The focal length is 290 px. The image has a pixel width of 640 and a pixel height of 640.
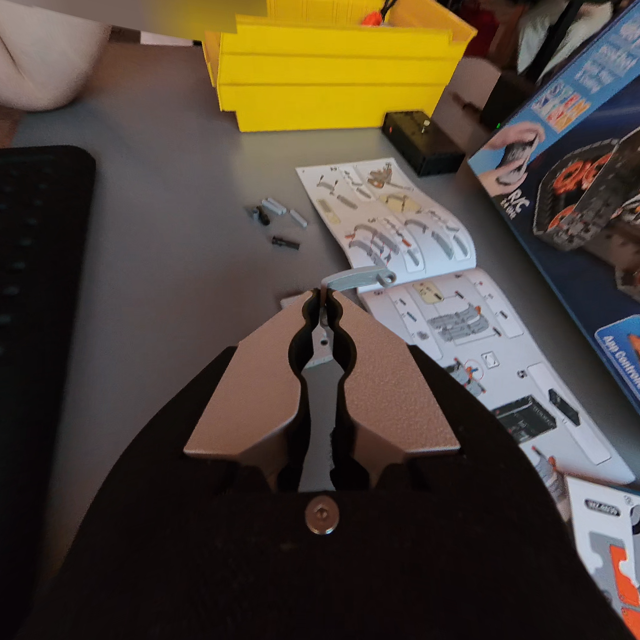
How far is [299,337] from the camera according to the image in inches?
3.96

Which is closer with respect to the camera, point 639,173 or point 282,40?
point 639,173

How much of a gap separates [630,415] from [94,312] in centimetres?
39.6

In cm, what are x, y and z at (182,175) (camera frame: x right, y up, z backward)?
(-14.1, 14.8, -29.4)

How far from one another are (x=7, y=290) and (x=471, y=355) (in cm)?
31.8

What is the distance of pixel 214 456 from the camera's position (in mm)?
65

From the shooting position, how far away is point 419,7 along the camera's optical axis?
1.246 feet

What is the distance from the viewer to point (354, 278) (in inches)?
5.68

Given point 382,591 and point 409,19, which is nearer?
point 382,591

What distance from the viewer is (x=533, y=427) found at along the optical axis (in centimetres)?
19.4

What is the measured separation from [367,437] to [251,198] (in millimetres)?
276

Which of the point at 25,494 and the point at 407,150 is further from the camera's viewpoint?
the point at 407,150

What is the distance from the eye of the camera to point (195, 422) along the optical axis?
0.072 metres

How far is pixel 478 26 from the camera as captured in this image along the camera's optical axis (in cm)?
240.5

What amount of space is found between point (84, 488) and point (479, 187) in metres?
0.441

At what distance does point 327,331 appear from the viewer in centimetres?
21.1

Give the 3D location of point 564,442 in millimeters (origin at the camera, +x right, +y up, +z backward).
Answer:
(166, -83, -190)

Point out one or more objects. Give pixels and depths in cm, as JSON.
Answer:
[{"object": "sticker sheet", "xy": [620, 565], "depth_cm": 15.5}, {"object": "open instruction booklet", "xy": [410, 233], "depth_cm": 25.9}, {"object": "flat grey plate", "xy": [321, 340], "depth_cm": 20.9}, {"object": "small black box", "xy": [421, 148], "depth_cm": 32.4}, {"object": "grey table", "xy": [171, 307], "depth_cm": 21.6}, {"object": "yellow bin", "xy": [337, 78], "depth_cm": 31.8}]
